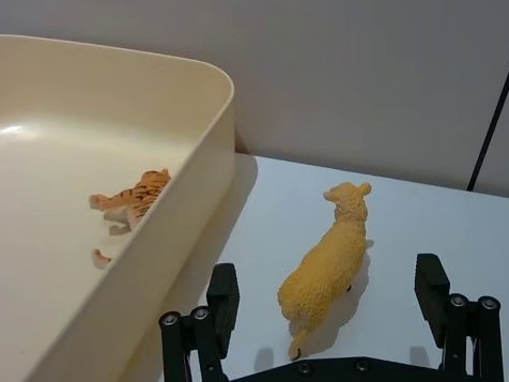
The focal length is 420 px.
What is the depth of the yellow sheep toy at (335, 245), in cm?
23.5
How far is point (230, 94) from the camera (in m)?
0.27
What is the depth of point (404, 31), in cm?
26.2
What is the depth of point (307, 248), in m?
0.28
